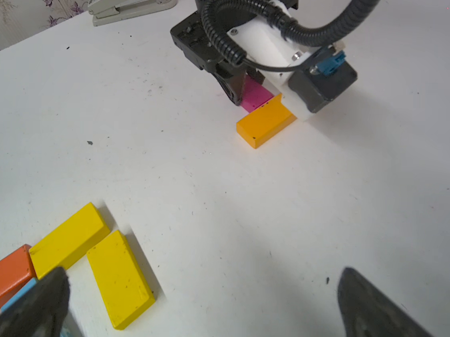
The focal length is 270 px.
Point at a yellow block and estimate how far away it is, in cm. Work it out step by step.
Location: (124, 289)
Edges: (100, 242), (136, 317)
Size in the image = sqrt((136 - 100)^2 + (317 - 242)^2) = 83 px
Actual size ≈ 6.0 cm
Depth = focal length * actual size / size in the image = 270 * 6.0 / 83 = 19.5 cm
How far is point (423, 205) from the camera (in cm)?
21.5
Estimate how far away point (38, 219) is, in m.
0.26
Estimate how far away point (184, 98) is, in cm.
33.2
